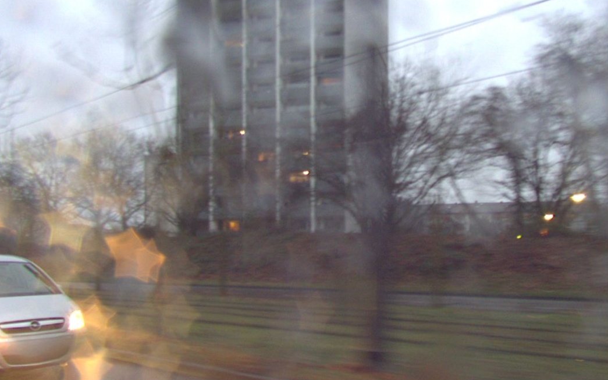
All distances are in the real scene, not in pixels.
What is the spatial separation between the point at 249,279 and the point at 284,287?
216 inches

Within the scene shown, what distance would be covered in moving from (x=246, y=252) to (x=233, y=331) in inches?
1122

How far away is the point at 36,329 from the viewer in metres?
7.84

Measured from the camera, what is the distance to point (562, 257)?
25.7 meters

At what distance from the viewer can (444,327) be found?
429 inches

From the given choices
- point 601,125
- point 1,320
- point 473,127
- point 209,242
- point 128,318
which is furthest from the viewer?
point 209,242

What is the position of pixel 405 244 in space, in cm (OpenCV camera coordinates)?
(588, 305, 3313)

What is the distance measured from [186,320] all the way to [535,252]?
63.2ft

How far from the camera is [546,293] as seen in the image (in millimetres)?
22533

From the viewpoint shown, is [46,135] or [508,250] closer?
[508,250]

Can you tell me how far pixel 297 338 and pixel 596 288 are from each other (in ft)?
56.6

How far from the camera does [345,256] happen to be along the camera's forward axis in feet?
114

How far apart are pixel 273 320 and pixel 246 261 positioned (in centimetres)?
2696

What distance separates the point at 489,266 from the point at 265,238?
19497 millimetres

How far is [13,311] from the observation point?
7822 millimetres

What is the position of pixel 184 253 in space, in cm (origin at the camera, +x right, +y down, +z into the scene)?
(-941, 493, 4612)

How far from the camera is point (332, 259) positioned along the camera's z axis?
3511 centimetres

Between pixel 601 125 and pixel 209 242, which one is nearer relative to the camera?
pixel 601 125

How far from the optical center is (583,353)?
746cm

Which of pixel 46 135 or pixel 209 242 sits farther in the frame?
pixel 46 135

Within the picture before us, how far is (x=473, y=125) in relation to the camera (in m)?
16.3

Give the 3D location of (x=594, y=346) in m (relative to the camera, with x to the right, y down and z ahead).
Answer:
(4.29, 2.24, 8.17)

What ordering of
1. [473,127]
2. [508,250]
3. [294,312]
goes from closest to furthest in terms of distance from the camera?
[294,312] → [473,127] → [508,250]
